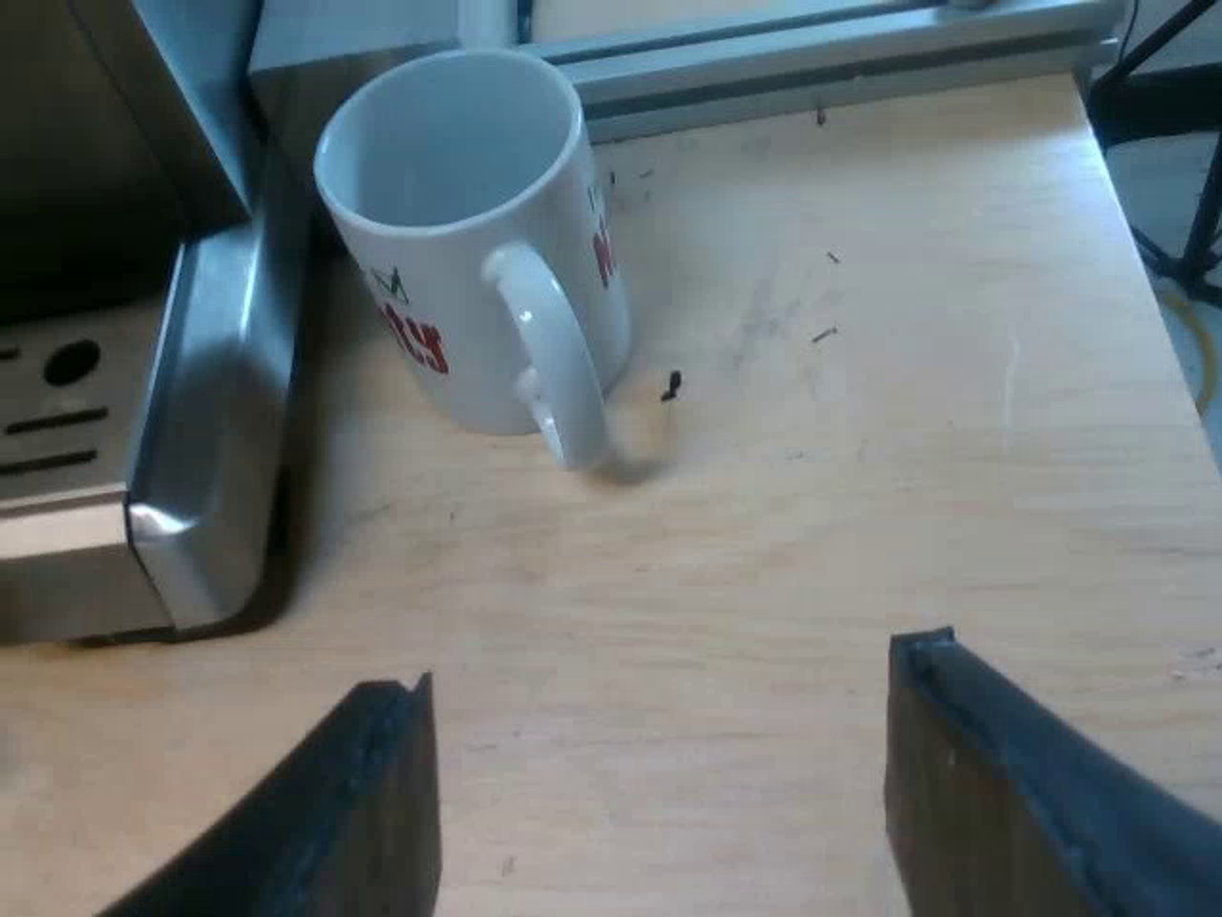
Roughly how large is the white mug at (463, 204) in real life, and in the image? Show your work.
Actual size: about 12.1 cm
Edge pixels: (427, 55), (519, 432)
Size in the image = sqrt((519 - 427)^2 + (432 - 55)^2) = 388 px
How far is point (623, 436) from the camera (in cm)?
38.9
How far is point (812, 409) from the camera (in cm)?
38.1
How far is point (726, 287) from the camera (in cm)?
42.0
